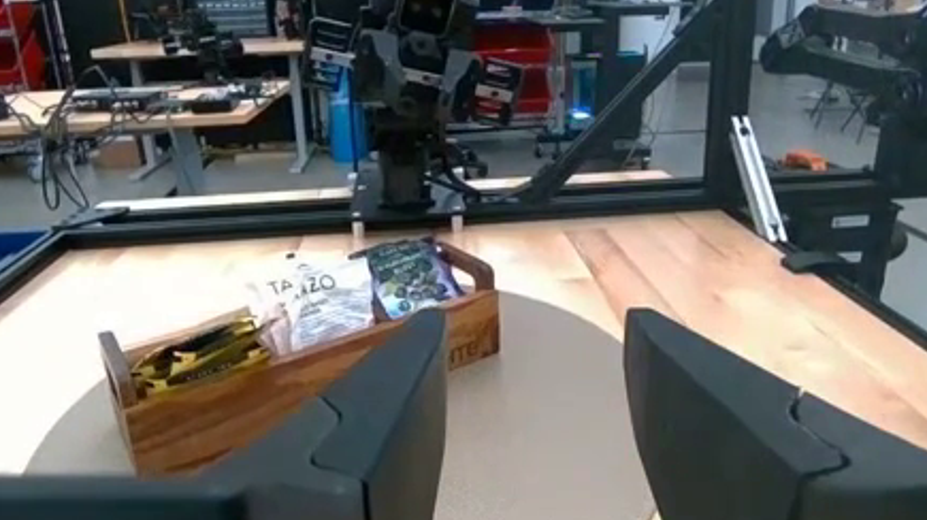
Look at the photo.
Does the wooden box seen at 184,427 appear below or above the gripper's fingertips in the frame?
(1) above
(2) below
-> (2) below
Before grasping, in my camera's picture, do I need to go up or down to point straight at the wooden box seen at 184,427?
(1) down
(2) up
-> (1) down
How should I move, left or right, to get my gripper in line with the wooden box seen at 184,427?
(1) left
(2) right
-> (1) left
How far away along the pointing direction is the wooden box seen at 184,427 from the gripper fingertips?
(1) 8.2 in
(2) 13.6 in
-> (1) 8.2 in
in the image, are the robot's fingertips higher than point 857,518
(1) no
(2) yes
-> (2) yes
